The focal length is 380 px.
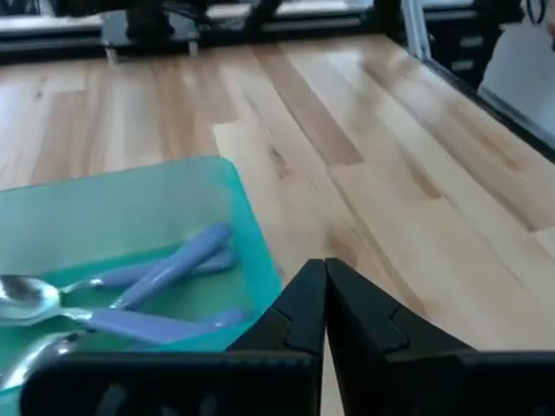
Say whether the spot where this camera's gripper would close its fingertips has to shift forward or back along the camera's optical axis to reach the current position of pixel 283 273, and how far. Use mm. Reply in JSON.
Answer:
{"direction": "forward", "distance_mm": 151}

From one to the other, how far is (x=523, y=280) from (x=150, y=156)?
324 mm

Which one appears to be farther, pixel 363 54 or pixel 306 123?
pixel 363 54

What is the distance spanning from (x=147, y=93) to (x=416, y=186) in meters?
0.318

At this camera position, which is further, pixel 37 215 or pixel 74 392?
pixel 37 215

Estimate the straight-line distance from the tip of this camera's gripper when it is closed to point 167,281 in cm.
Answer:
16.0

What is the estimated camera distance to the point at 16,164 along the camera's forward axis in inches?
13.51

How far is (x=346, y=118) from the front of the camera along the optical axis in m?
0.411

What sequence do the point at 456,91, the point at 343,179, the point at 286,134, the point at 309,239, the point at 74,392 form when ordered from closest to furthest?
1. the point at 74,392
2. the point at 309,239
3. the point at 343,179
4. the point at 286,134
5. the point at 456,91

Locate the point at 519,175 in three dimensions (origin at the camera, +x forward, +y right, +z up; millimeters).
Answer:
(344, 230, 31)

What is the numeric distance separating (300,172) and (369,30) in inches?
14.73

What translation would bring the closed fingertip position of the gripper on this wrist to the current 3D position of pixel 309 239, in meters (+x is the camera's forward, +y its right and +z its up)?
(0.174, 0.010, -0.004)

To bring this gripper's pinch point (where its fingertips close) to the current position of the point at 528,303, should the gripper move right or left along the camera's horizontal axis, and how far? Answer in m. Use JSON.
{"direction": "right", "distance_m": 0.156}

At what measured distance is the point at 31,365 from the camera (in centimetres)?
20.0

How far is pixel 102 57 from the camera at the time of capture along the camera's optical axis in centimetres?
50.6

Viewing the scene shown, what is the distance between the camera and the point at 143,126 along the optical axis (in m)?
0.391

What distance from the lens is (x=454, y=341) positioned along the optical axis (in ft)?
0.198

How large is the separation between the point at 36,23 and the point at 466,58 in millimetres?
688

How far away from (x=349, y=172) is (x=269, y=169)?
7.3 cm

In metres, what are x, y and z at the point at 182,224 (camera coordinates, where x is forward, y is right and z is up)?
(0.272, -0.068, -0.012)

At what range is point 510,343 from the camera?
0.731 ft

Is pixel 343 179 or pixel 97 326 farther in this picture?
pixel 343 179

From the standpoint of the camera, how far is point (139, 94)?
438 millimetres

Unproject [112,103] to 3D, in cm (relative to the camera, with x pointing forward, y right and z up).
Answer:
(42.2, -18.2, 11.6)

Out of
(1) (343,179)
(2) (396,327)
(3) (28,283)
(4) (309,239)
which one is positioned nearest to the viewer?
(2) (396,327)

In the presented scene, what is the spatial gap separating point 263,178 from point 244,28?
30.9 cm

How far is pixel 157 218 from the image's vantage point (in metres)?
0.264
